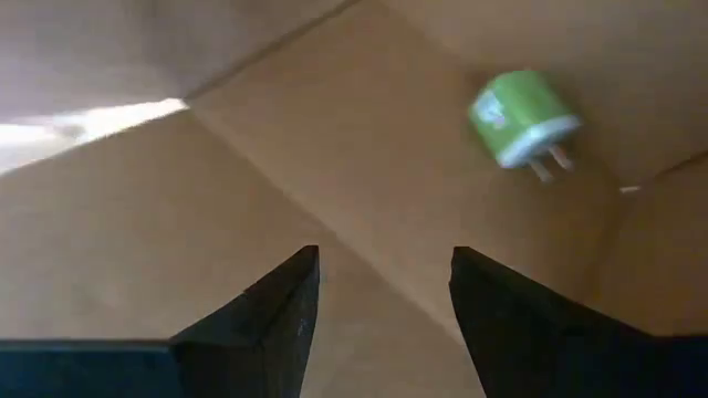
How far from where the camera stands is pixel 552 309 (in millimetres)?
66

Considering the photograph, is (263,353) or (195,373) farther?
(263,353)

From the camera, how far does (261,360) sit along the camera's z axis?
0.058 m

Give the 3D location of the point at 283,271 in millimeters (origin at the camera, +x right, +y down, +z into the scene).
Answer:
(-16, 17, 86)

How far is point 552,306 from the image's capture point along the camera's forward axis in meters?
0.068

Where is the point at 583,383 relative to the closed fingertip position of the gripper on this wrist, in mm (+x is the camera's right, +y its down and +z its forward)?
(24, 9, -56)

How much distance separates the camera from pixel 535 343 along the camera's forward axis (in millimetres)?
64

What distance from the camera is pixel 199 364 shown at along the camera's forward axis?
0.039 m

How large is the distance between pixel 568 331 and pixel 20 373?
0.072 metres

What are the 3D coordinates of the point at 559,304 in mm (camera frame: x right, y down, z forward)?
(40, 20, 68)

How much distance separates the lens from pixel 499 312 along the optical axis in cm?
7.6

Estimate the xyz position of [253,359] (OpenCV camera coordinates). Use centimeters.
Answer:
(-1.5, 2.4, 5.4)

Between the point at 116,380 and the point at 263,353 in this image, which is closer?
the point at 116,380

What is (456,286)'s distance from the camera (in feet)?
0.323

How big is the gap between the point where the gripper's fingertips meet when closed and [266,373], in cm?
5.6

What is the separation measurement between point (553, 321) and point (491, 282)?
0.018 m

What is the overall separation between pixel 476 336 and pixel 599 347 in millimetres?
39

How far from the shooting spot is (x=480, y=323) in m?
0.085

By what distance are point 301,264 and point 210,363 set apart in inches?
1.94

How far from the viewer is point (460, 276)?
96 mm

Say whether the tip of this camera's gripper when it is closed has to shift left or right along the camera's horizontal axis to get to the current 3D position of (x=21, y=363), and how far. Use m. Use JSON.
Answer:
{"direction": "left", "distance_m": 0.043}

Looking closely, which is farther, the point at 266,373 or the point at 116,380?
the point at 266,373
